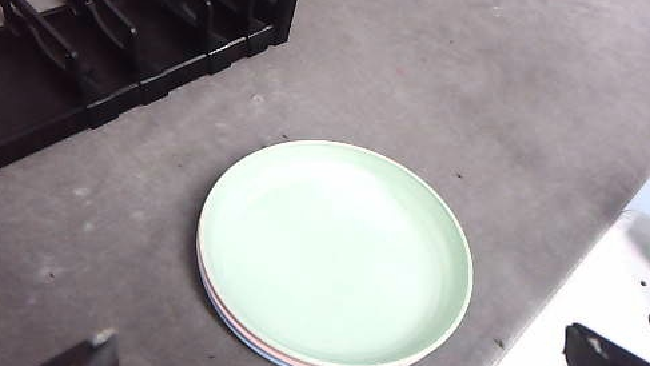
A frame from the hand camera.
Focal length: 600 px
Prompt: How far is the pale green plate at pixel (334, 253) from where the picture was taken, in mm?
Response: Somewhere near 474 mm.

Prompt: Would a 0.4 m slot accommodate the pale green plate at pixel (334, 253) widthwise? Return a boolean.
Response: true

